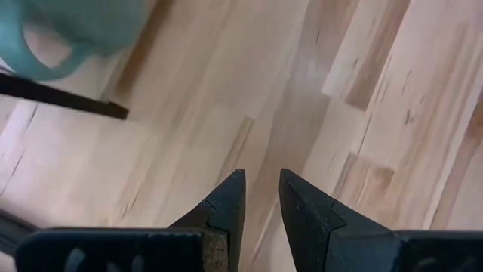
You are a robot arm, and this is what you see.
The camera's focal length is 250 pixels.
(1) What side-to-side motion aligns the claw with the teal mug at pixel column 98, row 25? Report lengths in m. Round it.
Solution: The lateral shift required before the jaws line up with the teal mug at pixel column 98, row 25 is 0.10 metres left.
(2) How far ahead of your fingertips is the teal mug at pixel column 98, row 25, counting only the way the gripper faces? Report lengths in m. Round it.
Solution: Ignoring sideways offset, the teal mug at pixel column 98, row 25 is ahead of the fingertips along the tool axis by 0.07 metres.
